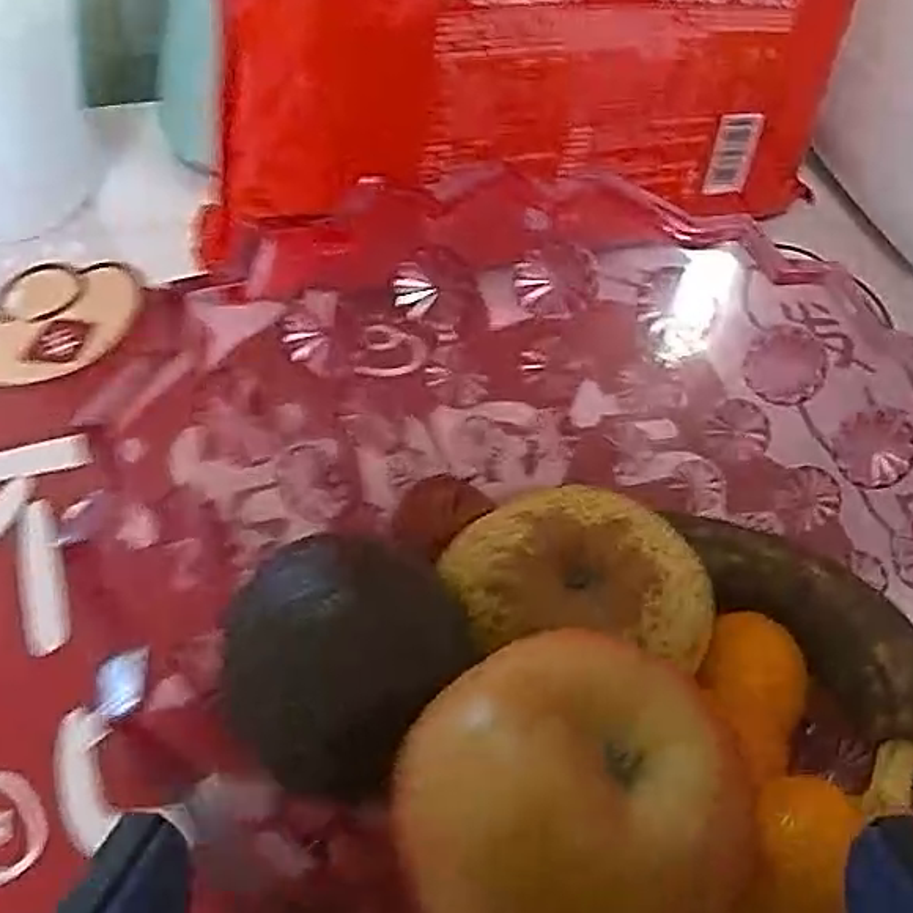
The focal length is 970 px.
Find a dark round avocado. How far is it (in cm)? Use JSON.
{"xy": [340, 638], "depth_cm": 18.1}
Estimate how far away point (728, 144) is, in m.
0.381
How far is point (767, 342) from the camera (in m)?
0.320
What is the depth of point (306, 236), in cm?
27.5
